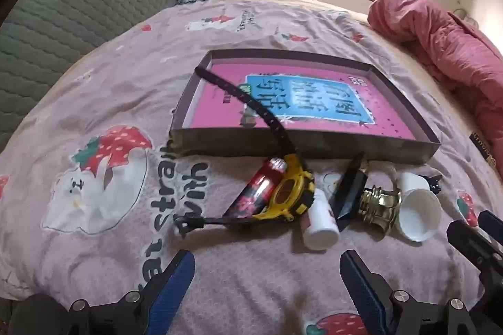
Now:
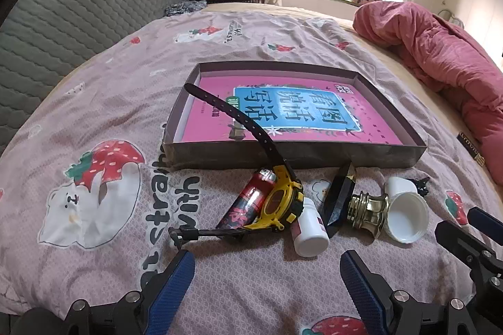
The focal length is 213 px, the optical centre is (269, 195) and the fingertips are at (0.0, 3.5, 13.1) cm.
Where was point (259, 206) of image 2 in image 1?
[268, 195]
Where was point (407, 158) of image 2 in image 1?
[420, 154]
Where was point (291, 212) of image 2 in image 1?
[302, 203]
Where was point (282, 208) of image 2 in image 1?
[292, 199]
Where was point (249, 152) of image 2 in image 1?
[260, 140]
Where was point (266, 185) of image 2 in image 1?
[276, 174]
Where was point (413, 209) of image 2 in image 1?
[425, 207]
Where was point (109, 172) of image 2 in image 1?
[115, 157]
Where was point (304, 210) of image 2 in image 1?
[315, 201]
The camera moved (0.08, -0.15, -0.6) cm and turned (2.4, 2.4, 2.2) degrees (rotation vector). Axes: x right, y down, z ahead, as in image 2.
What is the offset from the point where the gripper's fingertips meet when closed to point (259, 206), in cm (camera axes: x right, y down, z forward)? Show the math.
Match in image 1: (268, 195)
Lens distortion: small
With the camera's turn undone = (268, 195) rotated by (-2.4, -2.4, -2.2) degrees = (259, 204)
Shift in y = 204 - 206 = -2 px, too small to triangulate
Depth by eye ≈ 18.4 cm
Right of the camera = (x - centre x) × depth / focal length = (259 - 269) × 18.4 / 213 = -0.9 cm
Down from the camera = (y - centre y) × depth / focal length = (206 - 195) × 18.4 / 213 = 1.0 cm
Offset = (right, down, depth) - fingertips = (-0.9, 1.0, 18.4) - (0.0, 3.5, 13.1) = (-0.9, -2.5, 5.3) cm
Between the fingers? no
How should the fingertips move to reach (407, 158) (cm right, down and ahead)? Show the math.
Match in image 1: (420, 154)
Lens distortion: too large to triangulate
Depth by eye ≈ 22.6 cm
Right of the camera ≈ 17.5 cm
Down from the camera ≈ -4.6 cm
Offset = (right, down, depth) - fingertips = (17.5, -4.6, 22.6) - (0.0, 3.5, 13.1) = (17.5, -8.1, 9.5) cm
Between the fingers? no
